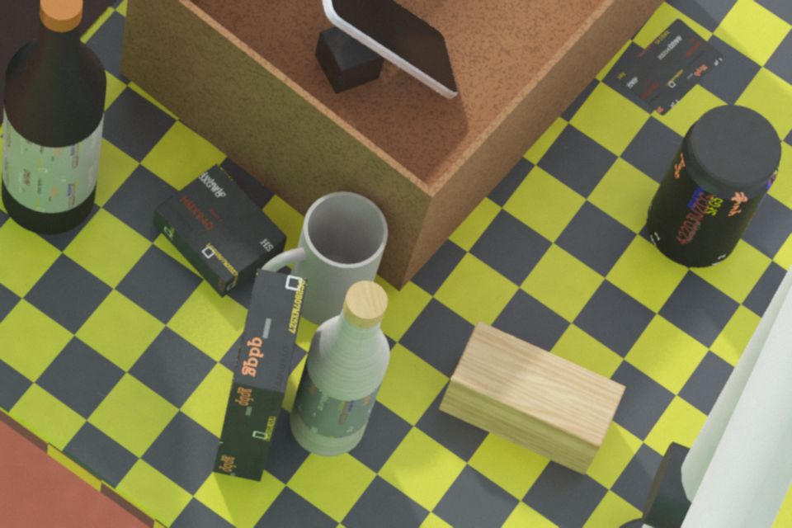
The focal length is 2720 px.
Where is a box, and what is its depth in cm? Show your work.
Location: (260, 374)
Edge pixels: (235, 370), (287, 381)
Size in pixels = √((287 − 235)² + (381 − 370)²) = 53 px
Real size ≈ 3.9 cm
Depth = focal length × real size / size in pixels = 2720 × 3.9 / 53 = 200.2 cm
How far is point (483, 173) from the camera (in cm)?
218.6
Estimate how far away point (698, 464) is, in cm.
192.0
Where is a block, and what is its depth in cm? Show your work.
Location: (532, 398)
Edge pixels: (458, 364), (606, 431)
Size in pixels = √((606 − 458)² + (431 − 364)²) = 162 px
Real size ≈ 12.7 cm
Depth = focal length × real size / size in pixels = 2720 × 12.7 / 162 = 213.2 cm
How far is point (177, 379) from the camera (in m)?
2.155
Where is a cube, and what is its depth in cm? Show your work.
Location: (346, 60)
Edge pixels: (333, 27), (364, 83)
Size in pixels = √((364 − 333)² + (83 − 27)²) = 64 px
Real size ≈ 5.5 cm
Depth = focal length × real size / size in pixels = 2720 × 5.5 / 64 = 233.8 cm
